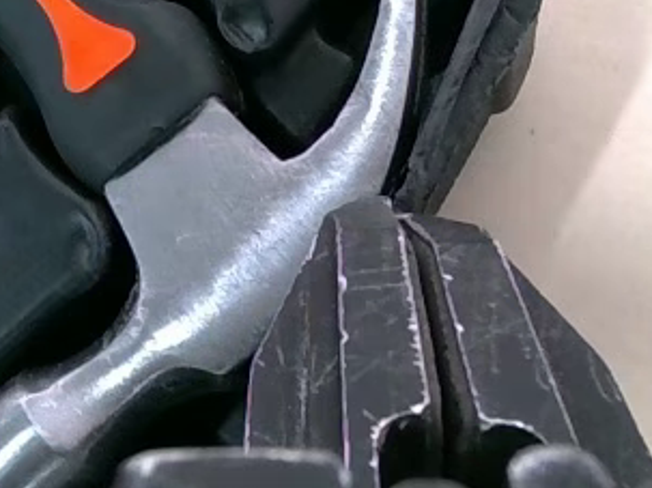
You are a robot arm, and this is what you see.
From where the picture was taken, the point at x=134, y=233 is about 12.9 cm away.
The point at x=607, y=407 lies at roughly 6.6 cm from the camera.
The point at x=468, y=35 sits 12.0 cm from the camera.
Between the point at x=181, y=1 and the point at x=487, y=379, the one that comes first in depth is the point at x=487, y=379.
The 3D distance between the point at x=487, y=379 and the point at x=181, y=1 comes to 9.8 cm.
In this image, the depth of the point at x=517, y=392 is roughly 6.6 cm.
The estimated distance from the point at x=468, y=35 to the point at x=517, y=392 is 6.8 cm.
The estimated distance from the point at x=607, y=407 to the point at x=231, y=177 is 7.4 cm.
